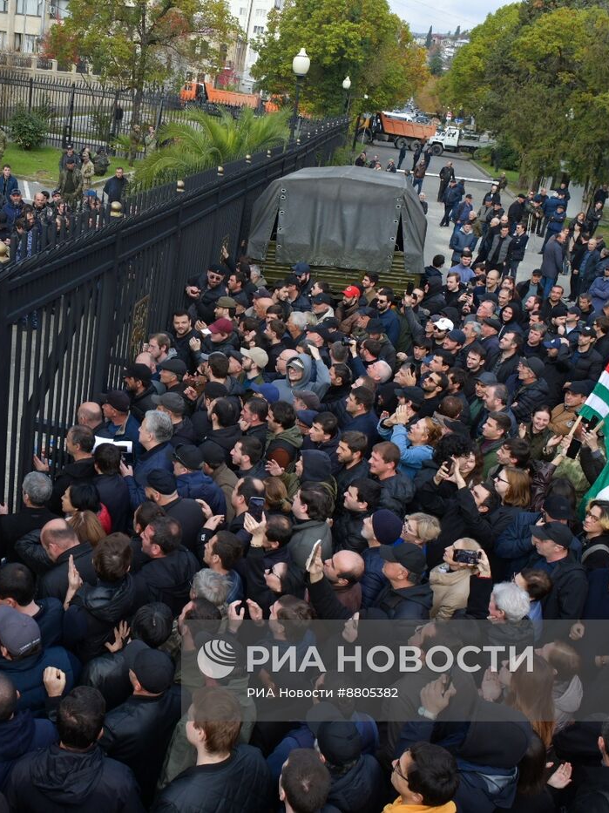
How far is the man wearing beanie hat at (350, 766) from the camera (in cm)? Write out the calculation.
Edges: (342, 720), (360, 812)
Actual size: about 36.9 cm
Size in the image = sqrt((360 - 342)^2 + (812 - 720)^2) = 94 px
Focal length: about 890 px
Depth = focal length * actual size / size in the image = 890 * 36.9 / 94 = 349.4 cm
